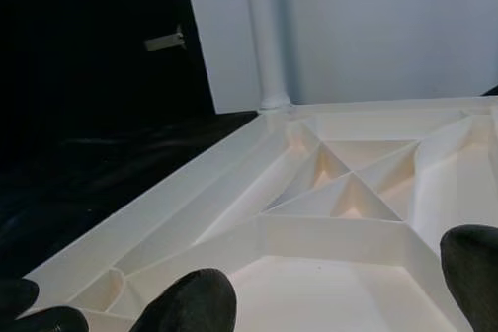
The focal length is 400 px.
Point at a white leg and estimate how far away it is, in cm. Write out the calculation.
Position in the image: (264, 2)
Edge pixels: (256, 49), (281, 47)
Span in pixels = √((281 − 256)² + (49 − 47)²) = 25 px
True span ≈ 3.6 cm
Distance from the camera = focal length × true span / span in pixels = 400 × 3.6 / 25 = 57.6 cm
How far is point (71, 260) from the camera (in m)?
0.269
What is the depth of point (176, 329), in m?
0.071
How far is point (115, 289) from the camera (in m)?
0.246
